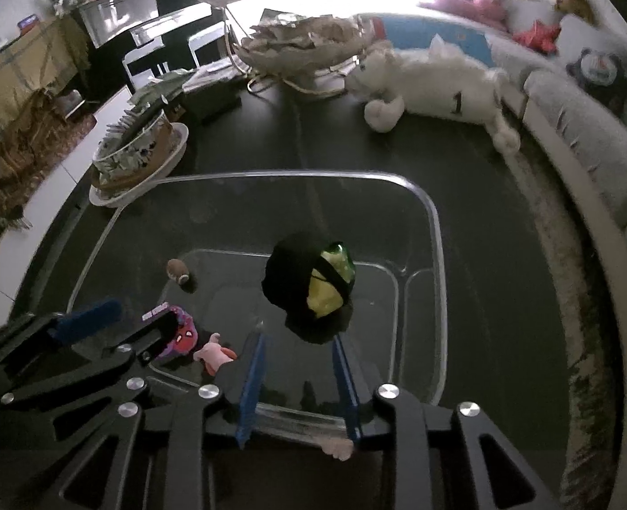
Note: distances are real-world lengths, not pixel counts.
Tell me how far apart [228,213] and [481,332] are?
236mm

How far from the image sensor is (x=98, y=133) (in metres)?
1.01

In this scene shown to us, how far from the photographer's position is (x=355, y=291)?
225mm

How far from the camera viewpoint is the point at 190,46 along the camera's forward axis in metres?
1.35

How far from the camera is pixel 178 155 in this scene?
0.37 metres

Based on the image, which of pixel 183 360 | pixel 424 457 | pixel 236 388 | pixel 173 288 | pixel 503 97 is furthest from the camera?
pixel 503 97

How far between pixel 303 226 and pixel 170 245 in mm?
140

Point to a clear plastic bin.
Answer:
(306, 173)

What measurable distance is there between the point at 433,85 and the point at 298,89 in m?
0.25

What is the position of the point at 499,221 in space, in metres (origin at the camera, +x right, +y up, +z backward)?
(0.206, 0.040, -0.249)

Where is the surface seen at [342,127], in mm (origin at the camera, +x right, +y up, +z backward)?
(44, 187, -370)

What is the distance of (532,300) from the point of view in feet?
0.64

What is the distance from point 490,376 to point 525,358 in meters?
0.04

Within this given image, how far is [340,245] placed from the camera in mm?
183

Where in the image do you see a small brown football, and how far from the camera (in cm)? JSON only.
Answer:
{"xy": [179, 271], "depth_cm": 23.9}

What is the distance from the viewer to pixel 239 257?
10.15 inches

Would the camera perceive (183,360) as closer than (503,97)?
Yes

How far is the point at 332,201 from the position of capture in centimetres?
18.8

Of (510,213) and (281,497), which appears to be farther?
(510,213)
